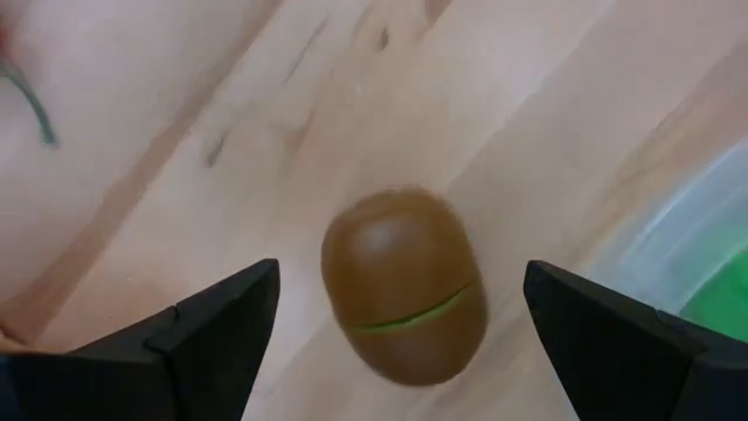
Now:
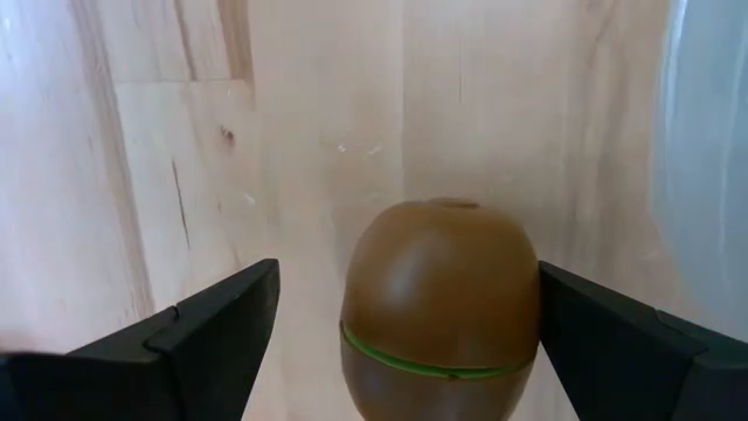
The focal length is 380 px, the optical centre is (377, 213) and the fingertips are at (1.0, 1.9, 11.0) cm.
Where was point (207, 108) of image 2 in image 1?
[389, 8]
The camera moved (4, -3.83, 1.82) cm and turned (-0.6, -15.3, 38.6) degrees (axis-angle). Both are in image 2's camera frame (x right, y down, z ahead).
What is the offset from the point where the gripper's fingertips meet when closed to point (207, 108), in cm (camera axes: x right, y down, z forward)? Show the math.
Match in image 1: (389, 8)
Lens distortion: small
Corrected for the turn = (389, 8) rotated by (0.6, 15.3, -38.6) degrees = (351, 9)
Disparity in x = 351 - 207 = 144 px
Pixels from centre = 351 - 377 = -26 px
Depth = (focal length · move right - pixels from centre · move ahead) / disparity = (380 · 4 - (-26) · 1.82) / 144 = (1520 - (-47.32)) / 144 = 1567.32 / 144 = 10.9 cm
Right of the camera = (x - centre x) · depth / focal length = (207 - 377) · 10.9 / 380 = -4.9 cm
Down from the camera = (y - centre y) · depth / focal length = (108 - 213) · 10.9 / 380 = -3.0 cm
Offset = (right, down, depth) - fingertips = (-4.9, -3.0, 10.9) - (1.0, 1.9, 11.0) = (-5.9, -4.9, -0.1) cm
Between the fingers? no
